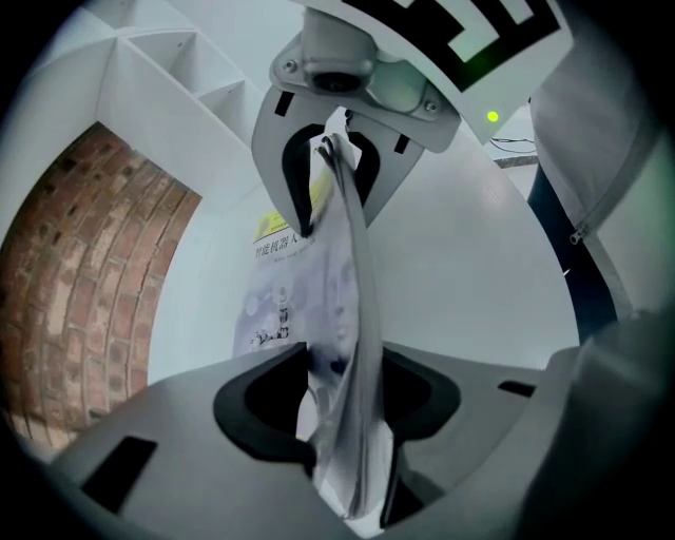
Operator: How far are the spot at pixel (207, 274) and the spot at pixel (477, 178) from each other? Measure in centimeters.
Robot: 41.9cm.
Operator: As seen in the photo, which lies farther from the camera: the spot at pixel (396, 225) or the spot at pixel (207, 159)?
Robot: The spot at pixel (207, 159).
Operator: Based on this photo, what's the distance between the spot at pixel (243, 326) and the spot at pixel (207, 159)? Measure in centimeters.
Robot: 40.8cm.
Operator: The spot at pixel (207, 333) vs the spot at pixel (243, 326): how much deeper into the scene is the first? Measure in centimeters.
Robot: 4.4cm.
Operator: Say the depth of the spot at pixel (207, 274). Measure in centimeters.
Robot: 25.6cm.
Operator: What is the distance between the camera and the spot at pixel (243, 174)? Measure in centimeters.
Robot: 32.9cm.
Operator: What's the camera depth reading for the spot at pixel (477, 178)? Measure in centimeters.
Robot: 11.3cm.
